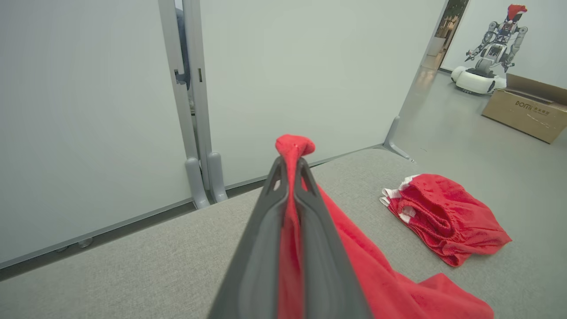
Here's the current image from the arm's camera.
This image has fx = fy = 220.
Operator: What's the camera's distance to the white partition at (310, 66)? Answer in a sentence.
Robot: The white partition at (310, 66) sits about 0.705 m away.
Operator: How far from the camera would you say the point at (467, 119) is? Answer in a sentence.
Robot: The point at (467, 119) sits about 1.930 m away.
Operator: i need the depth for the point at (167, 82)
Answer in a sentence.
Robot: The camera is 0.511 m from the point at (167, 82).
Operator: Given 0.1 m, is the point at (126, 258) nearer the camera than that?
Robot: nope
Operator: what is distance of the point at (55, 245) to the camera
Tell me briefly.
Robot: 0.542 m.
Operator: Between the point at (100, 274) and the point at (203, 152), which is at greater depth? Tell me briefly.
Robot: the point at (203, 152)
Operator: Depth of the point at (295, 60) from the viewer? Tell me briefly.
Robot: Approximately 0.666 m.
